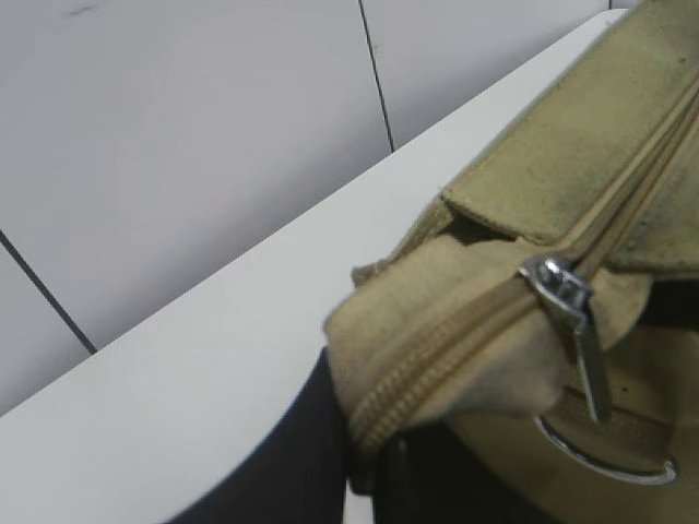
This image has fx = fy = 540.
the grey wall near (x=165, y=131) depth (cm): 41.9
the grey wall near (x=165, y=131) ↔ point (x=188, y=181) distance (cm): 4.6
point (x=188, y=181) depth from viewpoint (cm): 44.7
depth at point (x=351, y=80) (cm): 52.6
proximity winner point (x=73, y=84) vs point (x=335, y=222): point (x=73, y=84)
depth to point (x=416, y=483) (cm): 7.0
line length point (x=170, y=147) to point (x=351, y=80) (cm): 19.3
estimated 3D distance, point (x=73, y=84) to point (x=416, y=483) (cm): 37.9
